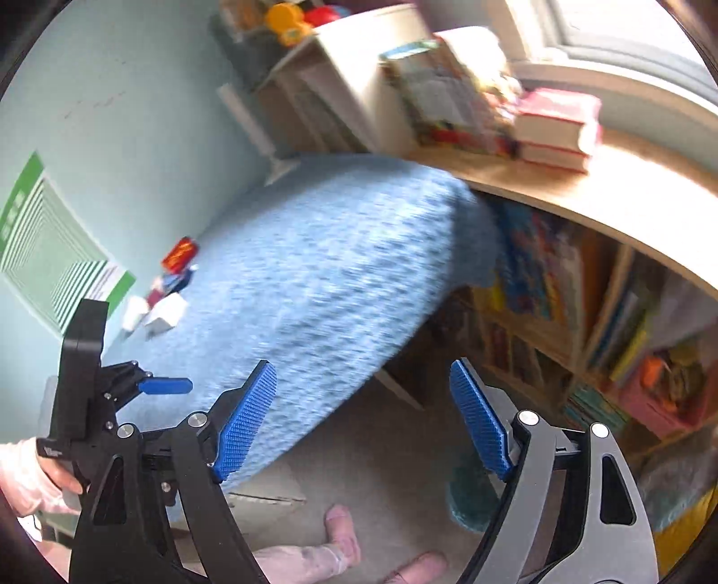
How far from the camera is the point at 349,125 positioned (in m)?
0.44

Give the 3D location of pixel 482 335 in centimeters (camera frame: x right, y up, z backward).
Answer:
(33.5, -11.8, -71.1)

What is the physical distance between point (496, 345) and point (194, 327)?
75.4cm

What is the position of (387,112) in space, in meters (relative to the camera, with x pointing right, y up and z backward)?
(0.044, 0.316, -0.406)

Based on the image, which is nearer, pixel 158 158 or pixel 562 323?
pixel 562 323

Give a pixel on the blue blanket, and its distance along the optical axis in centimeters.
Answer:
(313,279), 31.4 centimeters

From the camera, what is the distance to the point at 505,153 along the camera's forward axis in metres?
0.32

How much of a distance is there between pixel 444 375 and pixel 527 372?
0.31m

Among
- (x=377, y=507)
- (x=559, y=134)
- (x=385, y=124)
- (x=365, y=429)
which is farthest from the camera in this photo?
(x=365, y=429)

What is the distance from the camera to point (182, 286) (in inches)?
21.12

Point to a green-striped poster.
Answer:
(49,251)

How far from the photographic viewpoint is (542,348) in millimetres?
484

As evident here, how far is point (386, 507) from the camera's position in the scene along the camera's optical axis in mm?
701

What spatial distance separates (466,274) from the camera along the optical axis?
0.41 meters

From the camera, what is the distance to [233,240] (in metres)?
0.55

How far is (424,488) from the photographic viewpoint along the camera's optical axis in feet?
2.30

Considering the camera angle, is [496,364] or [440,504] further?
[496,364]

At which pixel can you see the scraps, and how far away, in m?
[168,314], 0.433 m

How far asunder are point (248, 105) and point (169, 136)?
270 mm

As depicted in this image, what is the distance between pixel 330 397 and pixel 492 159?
42.8 centimetres
